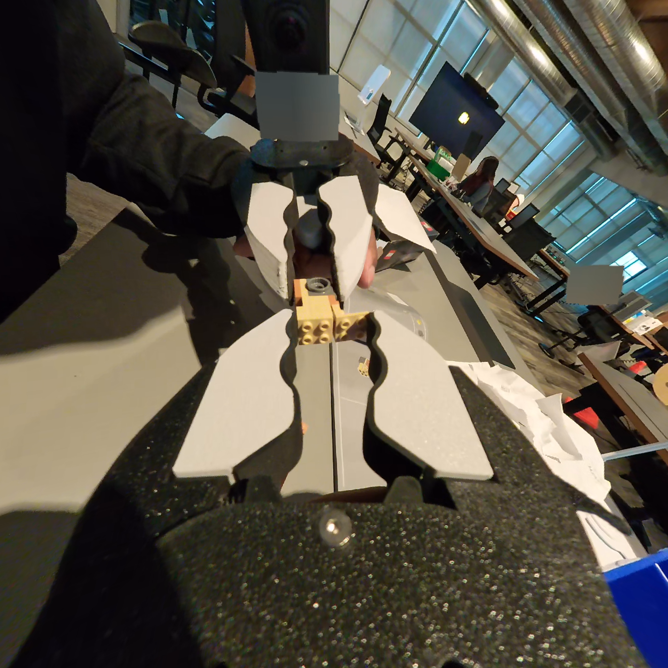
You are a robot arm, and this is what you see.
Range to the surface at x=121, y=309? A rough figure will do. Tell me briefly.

22 cm or so.

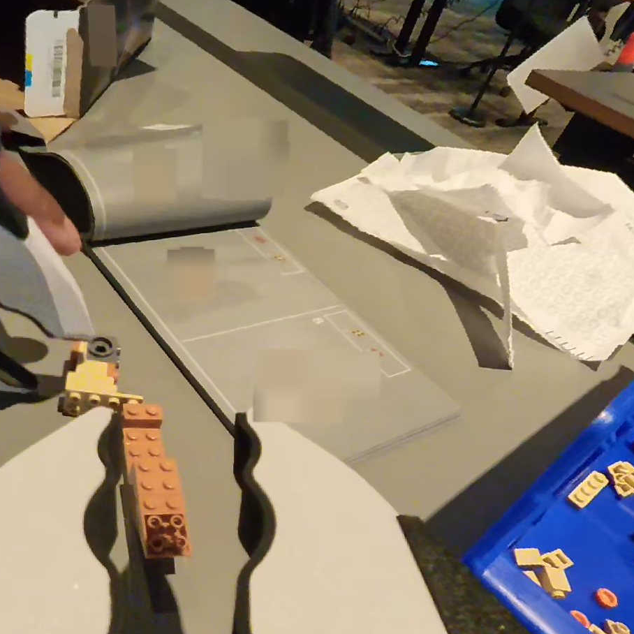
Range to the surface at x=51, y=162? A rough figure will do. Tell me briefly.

38 cm or so.

